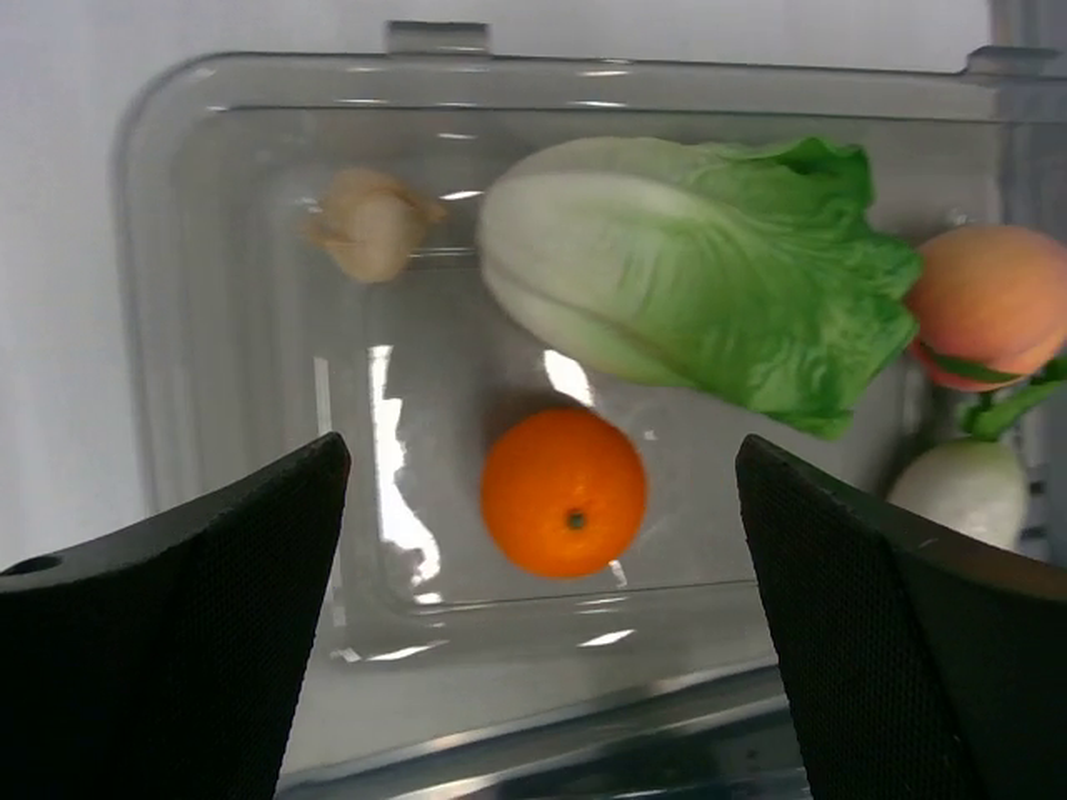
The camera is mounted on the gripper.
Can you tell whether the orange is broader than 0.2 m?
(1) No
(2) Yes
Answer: (1)
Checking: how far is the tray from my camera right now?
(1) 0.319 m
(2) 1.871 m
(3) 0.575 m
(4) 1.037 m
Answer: (1)
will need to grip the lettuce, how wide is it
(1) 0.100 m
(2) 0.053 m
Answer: (1)
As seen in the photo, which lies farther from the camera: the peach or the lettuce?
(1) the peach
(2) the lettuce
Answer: (1)
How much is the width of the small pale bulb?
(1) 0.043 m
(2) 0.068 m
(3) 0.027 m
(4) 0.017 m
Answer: (1)
